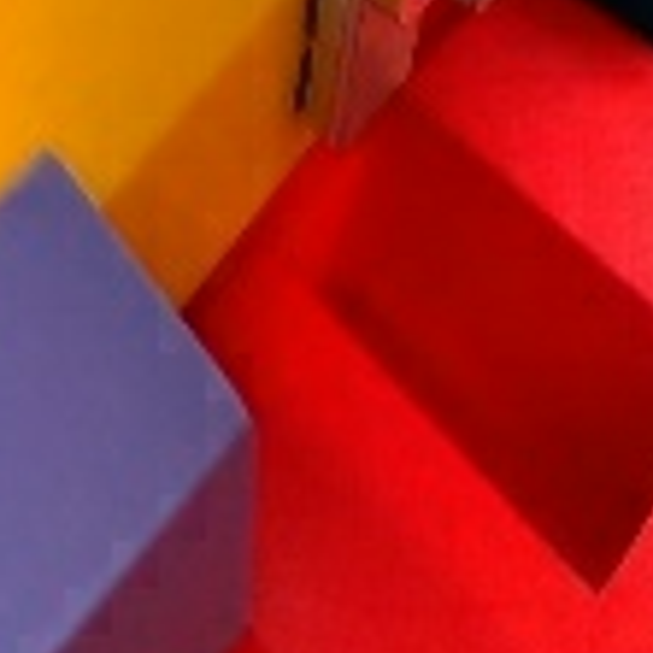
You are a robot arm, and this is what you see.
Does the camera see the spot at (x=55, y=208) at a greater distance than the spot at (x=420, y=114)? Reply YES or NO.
NO
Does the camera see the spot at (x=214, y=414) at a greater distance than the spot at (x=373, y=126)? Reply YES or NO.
NO
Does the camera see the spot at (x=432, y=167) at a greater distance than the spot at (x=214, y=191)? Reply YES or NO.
YES
